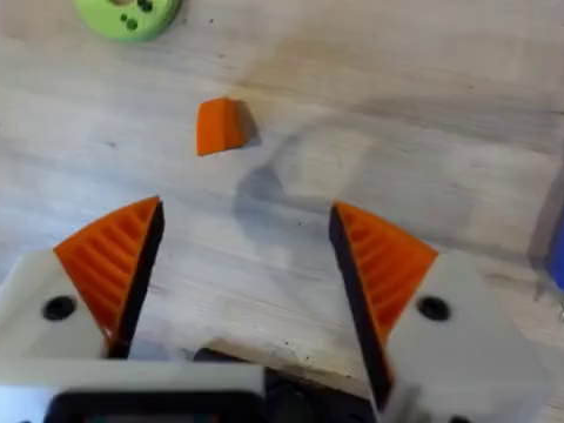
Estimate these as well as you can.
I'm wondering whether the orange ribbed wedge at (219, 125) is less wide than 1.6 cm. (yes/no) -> No.
